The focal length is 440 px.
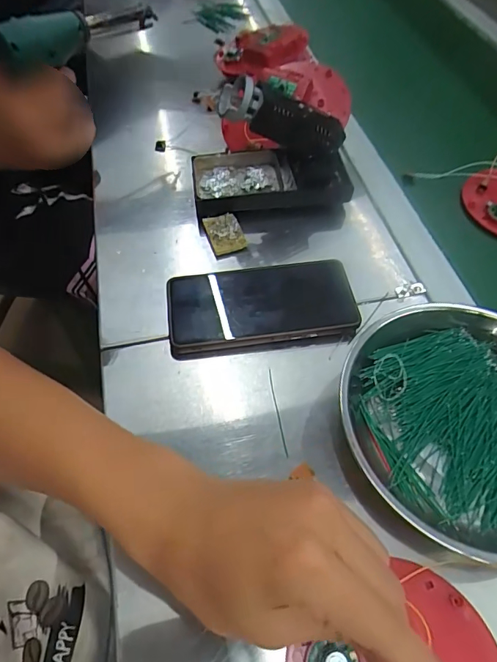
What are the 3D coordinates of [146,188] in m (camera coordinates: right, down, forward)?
(-0.149, -0.208, 0.637)

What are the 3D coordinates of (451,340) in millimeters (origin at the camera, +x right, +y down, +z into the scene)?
(168, 8, 362)

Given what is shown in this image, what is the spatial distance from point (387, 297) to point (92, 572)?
35.9 centimetres

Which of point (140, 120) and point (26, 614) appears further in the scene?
point (140, 120)

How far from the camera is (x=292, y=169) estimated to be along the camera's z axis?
481 mm

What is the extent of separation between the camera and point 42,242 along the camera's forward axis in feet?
2.268

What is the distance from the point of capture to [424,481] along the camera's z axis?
1.035 feet

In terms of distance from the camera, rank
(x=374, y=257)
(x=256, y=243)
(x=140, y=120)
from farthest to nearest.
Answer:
1. (x=140, y=120)
2. (x=256, y=243)
3. (x=374, y=257)

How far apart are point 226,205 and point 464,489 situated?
1.095 ft

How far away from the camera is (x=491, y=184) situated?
19.86 inches

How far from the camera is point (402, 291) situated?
0.419 meters

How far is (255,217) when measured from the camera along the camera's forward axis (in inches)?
18.62

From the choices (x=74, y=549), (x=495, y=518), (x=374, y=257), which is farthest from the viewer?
(x=374, y=257)

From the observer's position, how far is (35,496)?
37.2 centimetres

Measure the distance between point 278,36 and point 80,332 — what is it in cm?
64.0

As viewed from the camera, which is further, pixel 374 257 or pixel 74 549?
pixel 374 257

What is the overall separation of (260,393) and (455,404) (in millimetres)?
151

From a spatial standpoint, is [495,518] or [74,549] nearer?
[495,518]

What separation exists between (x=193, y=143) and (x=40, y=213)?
29.4cm

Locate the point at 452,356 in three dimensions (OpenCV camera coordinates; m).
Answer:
(0.164, 0.020, 0.352)

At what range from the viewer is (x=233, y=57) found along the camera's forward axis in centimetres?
60.0

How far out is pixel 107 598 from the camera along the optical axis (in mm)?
365

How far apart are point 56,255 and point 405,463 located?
61.0cm
